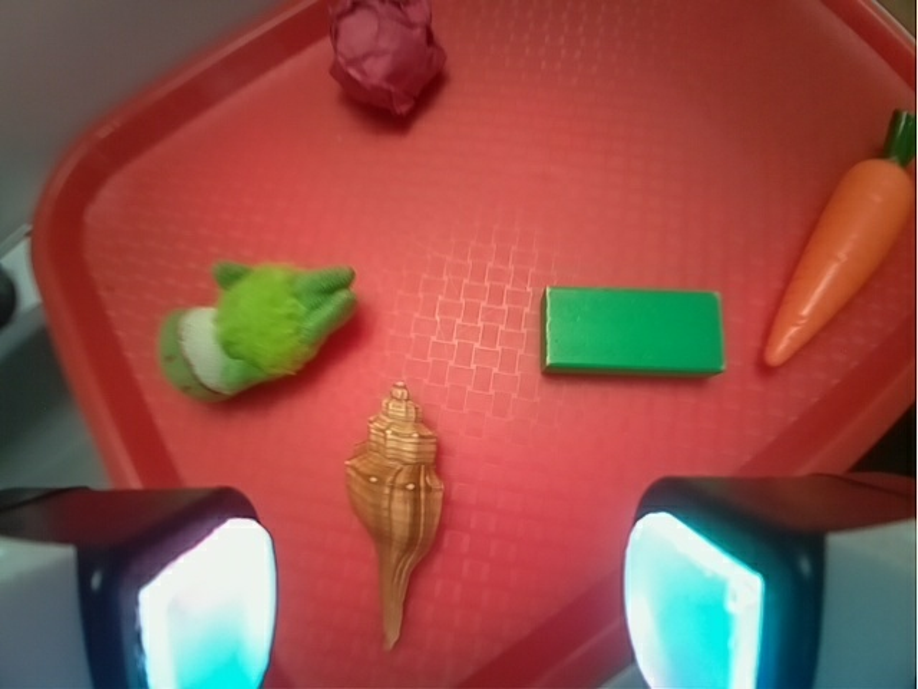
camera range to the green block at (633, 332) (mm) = 161
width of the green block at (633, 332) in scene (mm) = 30
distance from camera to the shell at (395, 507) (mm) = 141
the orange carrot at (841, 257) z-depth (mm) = 157
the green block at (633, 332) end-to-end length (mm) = 62
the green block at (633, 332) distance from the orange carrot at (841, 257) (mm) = 82
